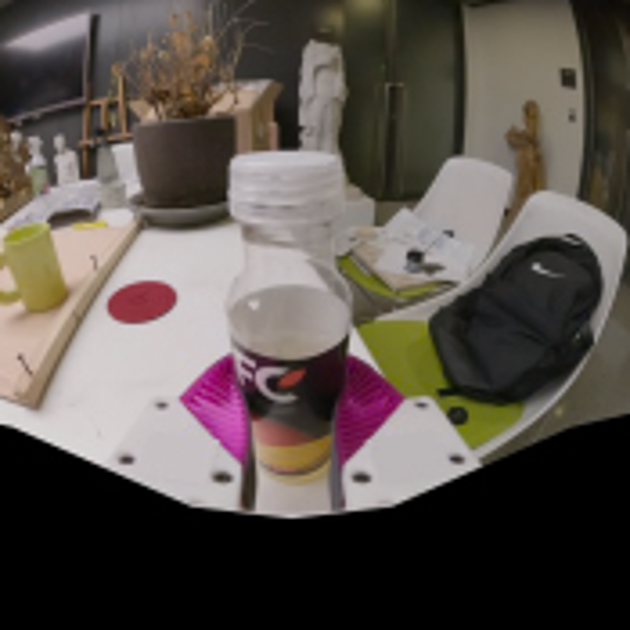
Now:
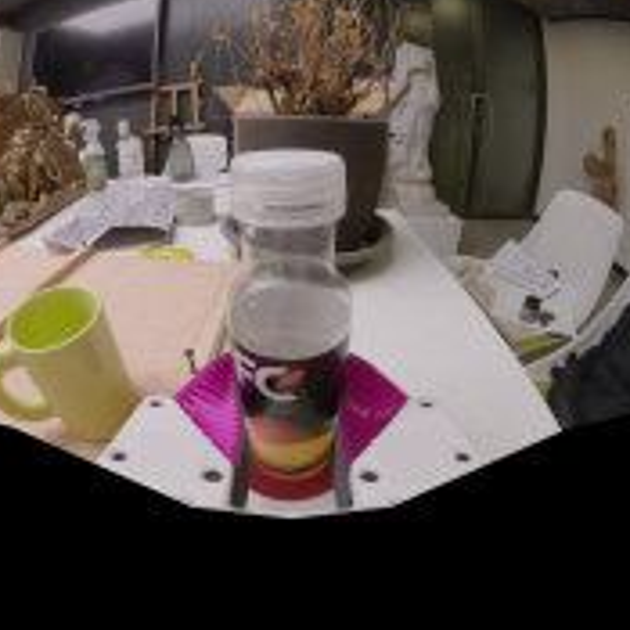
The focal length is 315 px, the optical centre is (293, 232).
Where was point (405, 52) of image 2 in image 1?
[311, 50]
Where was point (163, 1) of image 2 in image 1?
[94, 19]
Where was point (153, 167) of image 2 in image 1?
[86, 174]
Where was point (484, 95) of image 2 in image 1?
[398, 83]
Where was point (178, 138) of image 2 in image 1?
[103, 148]
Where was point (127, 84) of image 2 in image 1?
[62, 100]
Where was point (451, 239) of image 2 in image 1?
[367, 218]
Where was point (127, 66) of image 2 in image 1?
[61, 83]
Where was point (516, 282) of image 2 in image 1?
[409, 243]
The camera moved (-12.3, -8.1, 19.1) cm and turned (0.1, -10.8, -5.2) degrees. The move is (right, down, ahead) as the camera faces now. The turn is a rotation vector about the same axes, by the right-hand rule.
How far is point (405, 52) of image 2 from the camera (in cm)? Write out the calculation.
In image 1: (311, 50)
Lens distortion: too large to triangulate
Depth ~ 183.7 cm
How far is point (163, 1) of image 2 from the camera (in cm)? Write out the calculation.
In image 1: (94, 19)
Lens distortion: too large to triangulate
Depth ~ 195.6 cm
